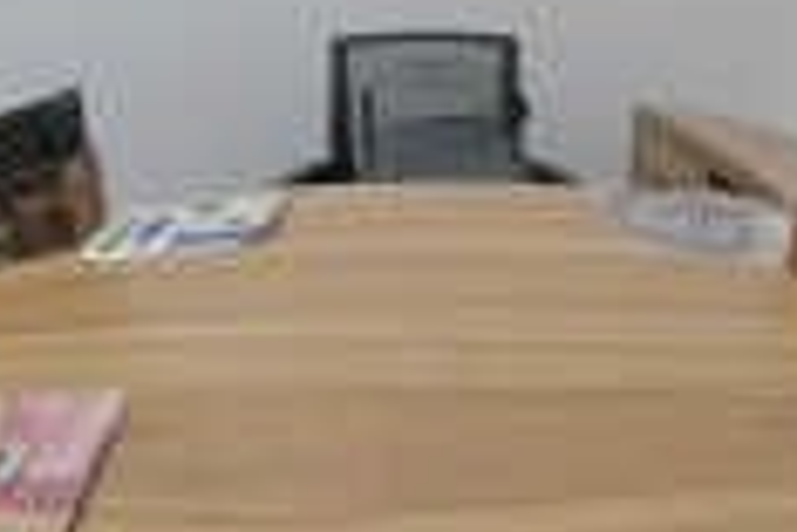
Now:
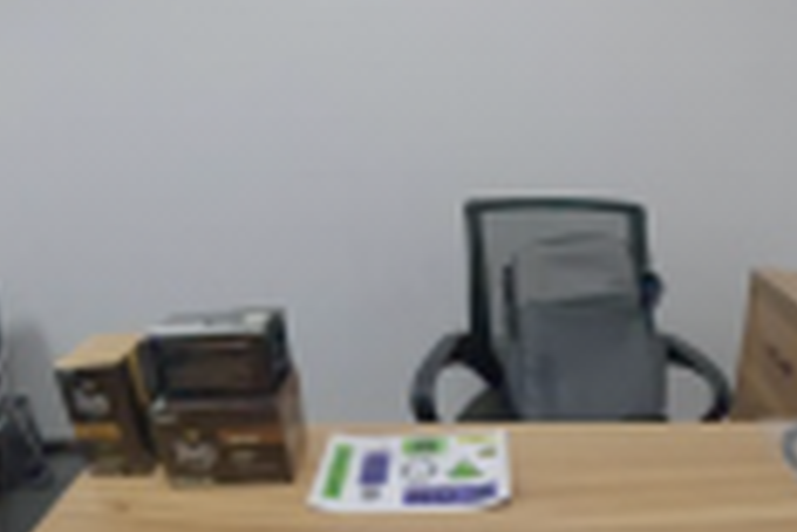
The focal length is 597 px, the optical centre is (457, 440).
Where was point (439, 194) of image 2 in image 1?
[319, 42]
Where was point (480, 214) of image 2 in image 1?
[345, 50]
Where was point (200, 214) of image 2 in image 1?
[90, 82]
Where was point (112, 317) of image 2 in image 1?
hidden
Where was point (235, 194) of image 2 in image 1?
[122, 59]
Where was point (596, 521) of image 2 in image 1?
[355, 246]
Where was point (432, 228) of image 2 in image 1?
[311, 75]
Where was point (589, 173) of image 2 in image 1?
[473, 19]
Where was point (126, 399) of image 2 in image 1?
out of view
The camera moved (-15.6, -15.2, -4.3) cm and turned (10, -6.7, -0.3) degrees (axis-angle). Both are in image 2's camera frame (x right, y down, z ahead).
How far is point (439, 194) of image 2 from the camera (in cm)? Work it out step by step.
Match in image 1: (319, 42)
Lens distortion: too large to triangulate
Depth by eye ≈ 160.9 cm
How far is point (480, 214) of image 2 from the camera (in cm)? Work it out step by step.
Match in image 1: (345, 50)
Lens distortion: too large to triangulate
Depth by eye ≈ 129.4 cm
